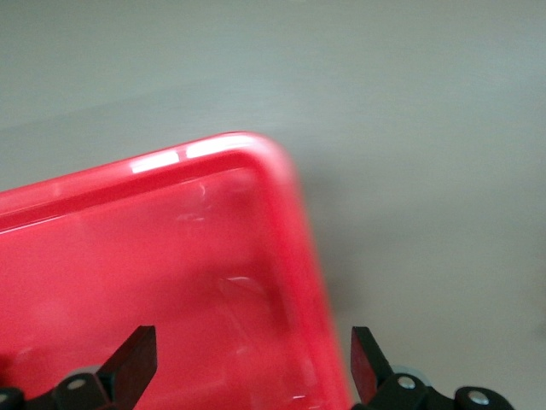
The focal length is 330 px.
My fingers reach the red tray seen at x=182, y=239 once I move 5.9 centimeters left, 3.2 centimeters up and 8.6 centimeters forward.
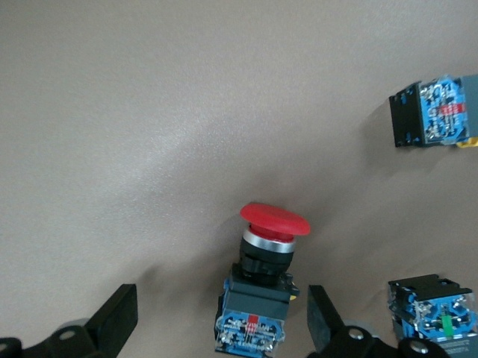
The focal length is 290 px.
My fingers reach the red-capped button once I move 2.6 centimeters right, 4.4 centimeters up and 2.0 centimeters back.
